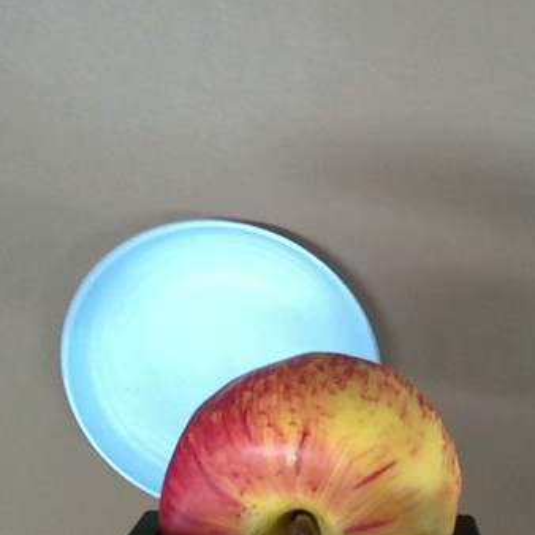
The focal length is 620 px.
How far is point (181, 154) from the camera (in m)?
0.366
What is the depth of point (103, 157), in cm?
36.8
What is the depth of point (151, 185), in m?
0.373
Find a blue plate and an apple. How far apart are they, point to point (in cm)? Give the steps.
Blue plate: at (203, 301), depth ≈ 38.8 cm
Apple: at (312, 486), depth ≈ 12.5 cm
Gap in the image plane ≈ 9.8 cm
Depth gap = 38.8 − 12.5 = 26.3 cm
Distance = √(gap in the image plane² + depth gap²) = √(9.8² + 26.3²) = 28.1 cm
